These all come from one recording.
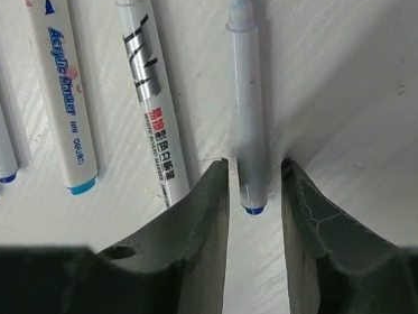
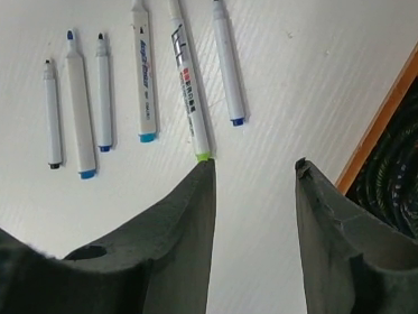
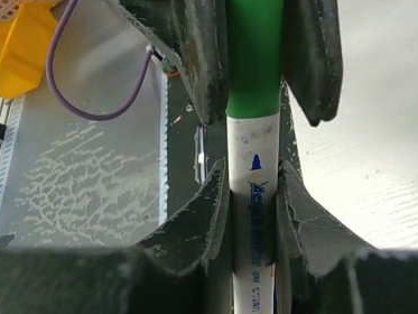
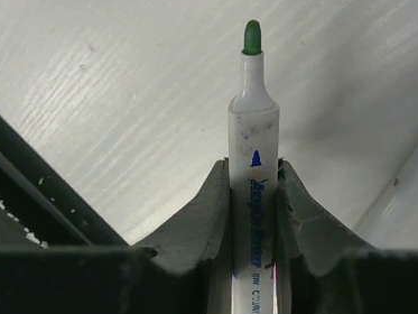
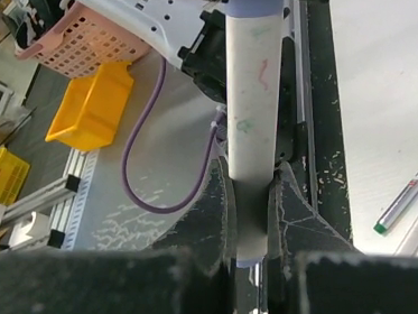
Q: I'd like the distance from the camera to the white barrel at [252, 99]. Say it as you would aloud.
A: one hundred five millimetres
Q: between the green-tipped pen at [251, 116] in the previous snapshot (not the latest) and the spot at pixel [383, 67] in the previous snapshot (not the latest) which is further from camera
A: the spot at pixel [383, 67] in the previous snapshot (not the latest)
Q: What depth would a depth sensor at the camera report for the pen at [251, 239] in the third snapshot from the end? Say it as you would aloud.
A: one hundred twenty-one millimetres
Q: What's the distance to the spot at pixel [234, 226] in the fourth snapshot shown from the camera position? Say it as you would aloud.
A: one hundred twenty-four millimetres
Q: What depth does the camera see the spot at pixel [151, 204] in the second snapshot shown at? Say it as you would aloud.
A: three hundred forty-one millimetres
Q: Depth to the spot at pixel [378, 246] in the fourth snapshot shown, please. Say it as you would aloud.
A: one hundred sixty millimetres
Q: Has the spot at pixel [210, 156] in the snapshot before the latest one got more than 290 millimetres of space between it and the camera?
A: no
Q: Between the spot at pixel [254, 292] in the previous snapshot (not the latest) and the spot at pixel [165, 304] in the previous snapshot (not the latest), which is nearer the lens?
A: the spot at pixel [165, 304] in the previous snapshot (not the latest)
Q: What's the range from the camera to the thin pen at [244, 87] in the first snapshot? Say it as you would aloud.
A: one hundred twenty-nine millimetres
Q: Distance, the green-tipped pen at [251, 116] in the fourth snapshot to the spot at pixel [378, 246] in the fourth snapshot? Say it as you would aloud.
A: eighty-seven millimetres
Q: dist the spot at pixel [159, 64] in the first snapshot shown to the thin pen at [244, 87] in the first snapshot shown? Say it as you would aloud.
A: twenty-seven millimetres
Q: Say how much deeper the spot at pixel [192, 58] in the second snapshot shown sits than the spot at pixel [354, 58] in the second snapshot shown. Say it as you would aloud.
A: forty-two millimetres
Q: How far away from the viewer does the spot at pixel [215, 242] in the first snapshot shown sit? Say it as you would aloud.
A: ninety-three millimetres
